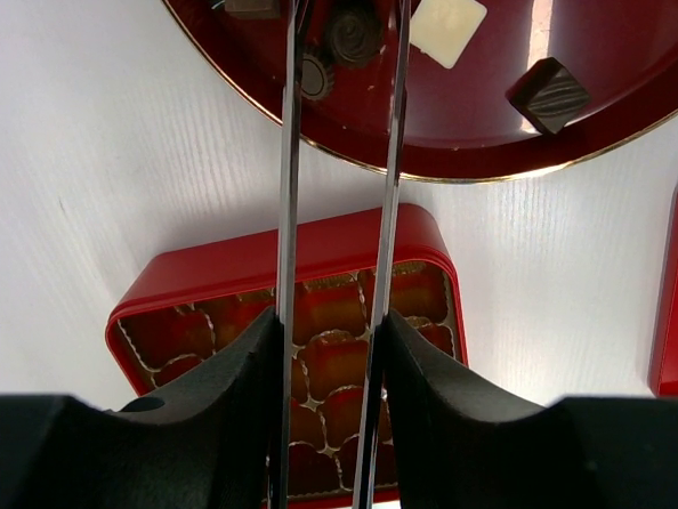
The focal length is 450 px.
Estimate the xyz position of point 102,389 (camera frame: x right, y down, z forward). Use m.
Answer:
(-0.177, 0.101, 0.331)

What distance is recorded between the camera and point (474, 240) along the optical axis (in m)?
0.263

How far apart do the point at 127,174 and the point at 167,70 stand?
6.3 cm

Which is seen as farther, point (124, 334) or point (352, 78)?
point (124, 334)

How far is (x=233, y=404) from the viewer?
75mm

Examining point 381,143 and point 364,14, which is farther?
point 381,143

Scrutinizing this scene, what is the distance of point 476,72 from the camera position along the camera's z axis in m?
0.216

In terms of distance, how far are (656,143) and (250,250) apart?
0.223 metres

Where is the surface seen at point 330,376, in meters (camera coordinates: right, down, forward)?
(-0.005, 0.075, 0.276)

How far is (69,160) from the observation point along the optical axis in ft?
0.807

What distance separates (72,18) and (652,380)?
413mm

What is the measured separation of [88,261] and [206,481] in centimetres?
25.9

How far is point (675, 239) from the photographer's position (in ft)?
0.839

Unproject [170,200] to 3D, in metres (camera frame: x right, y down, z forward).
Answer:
(-0.096, -0.031, 0.256)

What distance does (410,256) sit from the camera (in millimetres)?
205

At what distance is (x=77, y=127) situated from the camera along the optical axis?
0.778 feet

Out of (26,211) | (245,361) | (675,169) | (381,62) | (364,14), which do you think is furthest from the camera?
(26,211)

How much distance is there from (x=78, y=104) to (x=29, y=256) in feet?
0.353

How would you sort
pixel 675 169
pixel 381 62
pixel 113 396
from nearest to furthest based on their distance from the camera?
pixel 381 62 < pixel 675 169 < pixel 113 396

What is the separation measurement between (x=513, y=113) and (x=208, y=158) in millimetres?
160

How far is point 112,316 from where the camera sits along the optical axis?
0.741 ft

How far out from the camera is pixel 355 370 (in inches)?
10.79

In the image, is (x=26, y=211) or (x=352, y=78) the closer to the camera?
(x=352, y=78)
